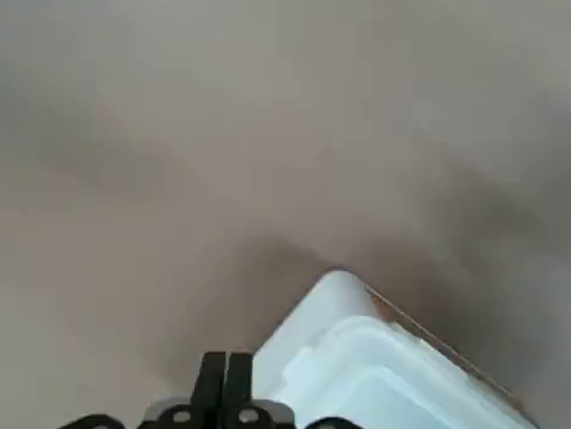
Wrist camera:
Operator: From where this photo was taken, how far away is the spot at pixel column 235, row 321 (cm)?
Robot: 38.2
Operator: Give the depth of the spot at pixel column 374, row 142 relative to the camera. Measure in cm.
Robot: 35.3
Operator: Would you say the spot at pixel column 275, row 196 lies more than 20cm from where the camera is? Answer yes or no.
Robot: Yes
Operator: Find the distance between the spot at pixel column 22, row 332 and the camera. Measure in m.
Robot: 0.382
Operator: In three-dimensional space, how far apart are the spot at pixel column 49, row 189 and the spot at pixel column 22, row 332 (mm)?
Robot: 126
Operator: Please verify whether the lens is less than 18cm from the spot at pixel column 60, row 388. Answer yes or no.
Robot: No
